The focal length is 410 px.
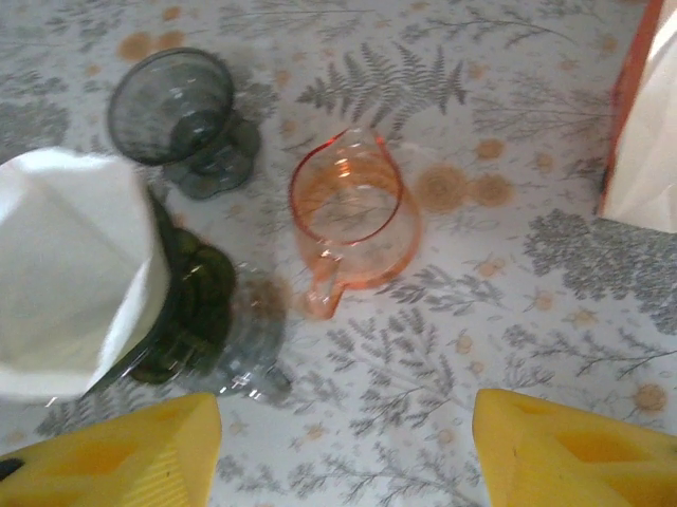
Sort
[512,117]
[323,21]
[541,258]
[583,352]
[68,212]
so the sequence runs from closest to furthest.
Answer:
[68,212], [583,352], [541,258], [512,117], [323,21]

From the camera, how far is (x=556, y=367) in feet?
0.982

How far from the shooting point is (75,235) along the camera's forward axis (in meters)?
0.200

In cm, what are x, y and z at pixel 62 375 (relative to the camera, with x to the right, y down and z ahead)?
(-11.1, 4.9, 16.3)

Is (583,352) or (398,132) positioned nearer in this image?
(583,352)

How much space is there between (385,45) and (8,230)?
1.141 feet

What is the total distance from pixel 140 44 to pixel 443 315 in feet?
1.403

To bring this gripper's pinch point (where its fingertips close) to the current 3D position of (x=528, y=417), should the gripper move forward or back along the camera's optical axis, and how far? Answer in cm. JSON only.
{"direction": "back", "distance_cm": 1.8}

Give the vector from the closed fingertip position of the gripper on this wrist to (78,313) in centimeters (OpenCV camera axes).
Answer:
(-12.8, -0.7, 10.4)

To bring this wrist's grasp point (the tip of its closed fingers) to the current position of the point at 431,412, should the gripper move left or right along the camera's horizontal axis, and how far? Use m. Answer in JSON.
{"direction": "right", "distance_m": 0.065}

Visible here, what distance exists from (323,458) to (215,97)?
301mm

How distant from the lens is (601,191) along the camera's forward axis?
1.080ft

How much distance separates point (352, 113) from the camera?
38.4 centimetres

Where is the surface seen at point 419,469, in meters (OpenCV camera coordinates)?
(0.056, 0.155, 0.294)

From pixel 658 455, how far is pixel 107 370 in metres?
0.170

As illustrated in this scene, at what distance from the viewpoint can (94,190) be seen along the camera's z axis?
18.5 cm

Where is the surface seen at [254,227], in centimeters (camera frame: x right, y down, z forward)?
(-7.7, -2.3, 36.6)

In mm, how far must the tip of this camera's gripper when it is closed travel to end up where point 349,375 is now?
233

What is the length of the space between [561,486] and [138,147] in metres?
0.350

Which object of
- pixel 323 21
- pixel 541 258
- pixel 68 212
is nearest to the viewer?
pixel 68 212

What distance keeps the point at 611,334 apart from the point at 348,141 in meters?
0.250

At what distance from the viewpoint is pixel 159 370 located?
240 millimetres

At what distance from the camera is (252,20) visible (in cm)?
43.4

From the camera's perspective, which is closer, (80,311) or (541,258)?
(80,311)

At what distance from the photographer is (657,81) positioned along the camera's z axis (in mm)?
243

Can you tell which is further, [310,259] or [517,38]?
[517,38]

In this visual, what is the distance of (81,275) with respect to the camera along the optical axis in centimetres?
20.4
